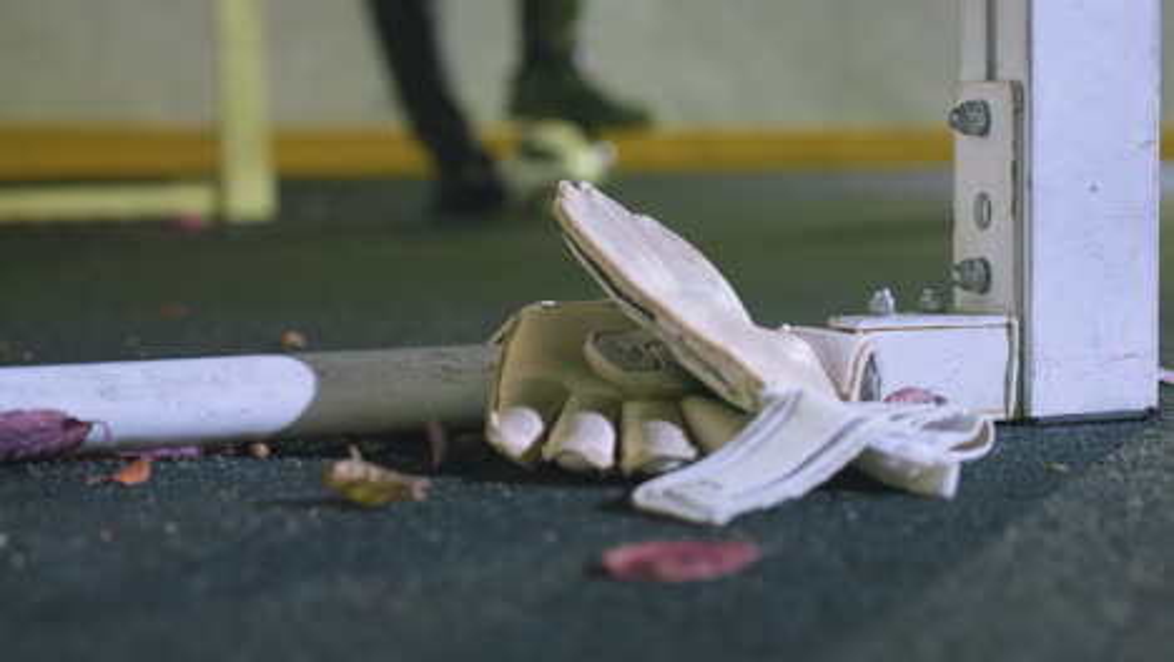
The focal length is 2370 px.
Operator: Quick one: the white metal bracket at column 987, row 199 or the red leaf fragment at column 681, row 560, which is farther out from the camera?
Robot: the white metal bracket
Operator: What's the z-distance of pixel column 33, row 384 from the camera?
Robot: 1109 millimeters
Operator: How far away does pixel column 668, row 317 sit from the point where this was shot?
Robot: 1056 millimeters
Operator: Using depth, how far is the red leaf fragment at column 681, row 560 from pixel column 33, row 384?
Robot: 363 millimeters
